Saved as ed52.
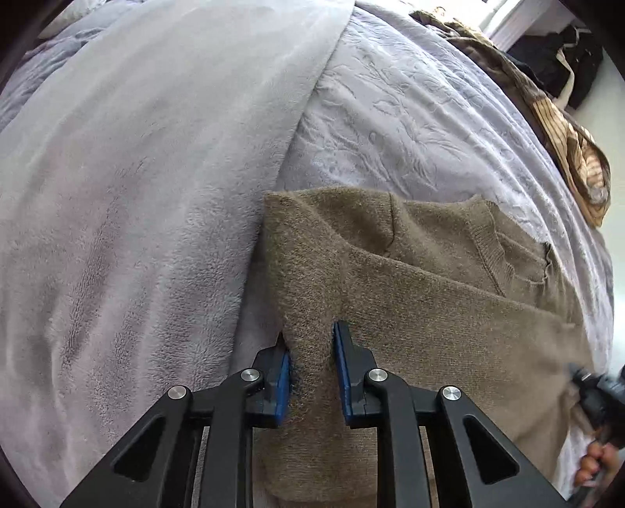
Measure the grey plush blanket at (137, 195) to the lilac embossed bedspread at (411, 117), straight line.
9.9 inches
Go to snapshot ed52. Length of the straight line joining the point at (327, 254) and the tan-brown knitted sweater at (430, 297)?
3.0 inches
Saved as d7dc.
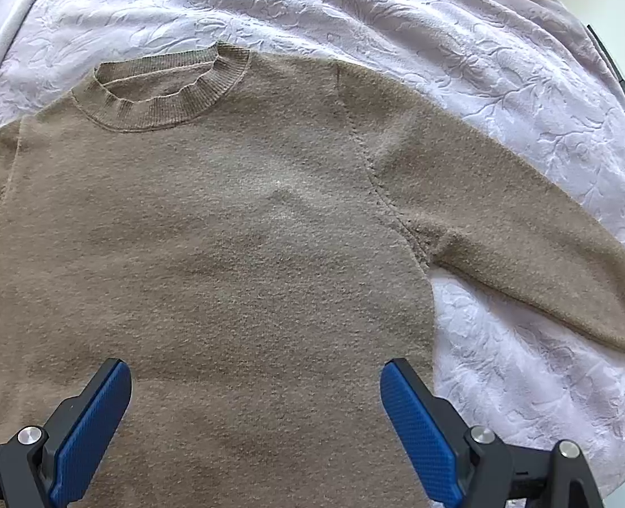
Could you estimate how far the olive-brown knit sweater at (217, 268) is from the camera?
9.4 inches
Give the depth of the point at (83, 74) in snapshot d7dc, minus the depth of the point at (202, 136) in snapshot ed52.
5.3 inches
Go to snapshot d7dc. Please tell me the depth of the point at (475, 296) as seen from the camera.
9.9 inches
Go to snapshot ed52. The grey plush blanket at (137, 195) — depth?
4.4 inches
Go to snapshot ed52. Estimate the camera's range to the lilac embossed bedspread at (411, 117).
7.9 inches
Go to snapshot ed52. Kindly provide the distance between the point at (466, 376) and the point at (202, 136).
9.7 inches
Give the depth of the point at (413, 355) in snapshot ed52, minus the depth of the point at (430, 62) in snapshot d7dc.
-6.6 inches
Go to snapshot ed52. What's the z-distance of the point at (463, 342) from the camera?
5.5 inches
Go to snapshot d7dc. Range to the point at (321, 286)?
9.5 inches
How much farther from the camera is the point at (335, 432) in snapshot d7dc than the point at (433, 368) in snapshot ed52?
3.2 inches
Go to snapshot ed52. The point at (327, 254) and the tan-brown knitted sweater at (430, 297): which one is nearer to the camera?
the point at (327, 254)
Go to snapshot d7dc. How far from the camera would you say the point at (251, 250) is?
9.6 inches
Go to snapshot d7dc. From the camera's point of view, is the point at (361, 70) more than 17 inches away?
no
